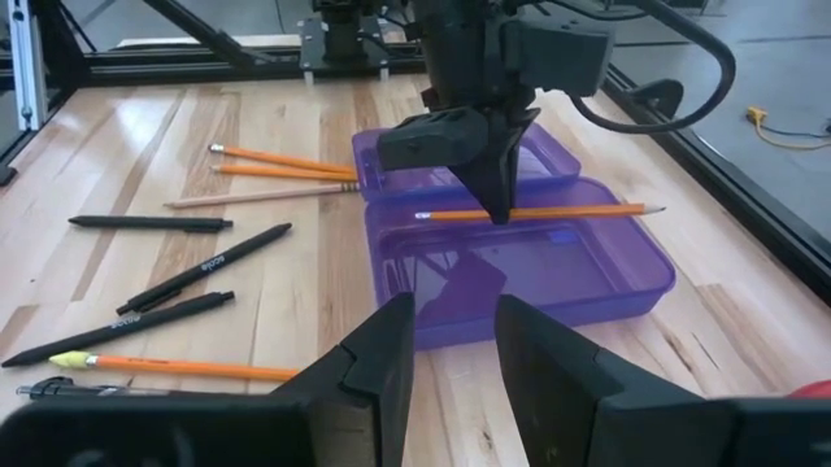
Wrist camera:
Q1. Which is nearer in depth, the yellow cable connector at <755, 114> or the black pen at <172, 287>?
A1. The black pen

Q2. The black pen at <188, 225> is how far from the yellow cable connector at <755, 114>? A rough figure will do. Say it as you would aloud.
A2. Three hundred seven centimetres

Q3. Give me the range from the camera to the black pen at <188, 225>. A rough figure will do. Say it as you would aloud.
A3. Thirty-seven centimetres

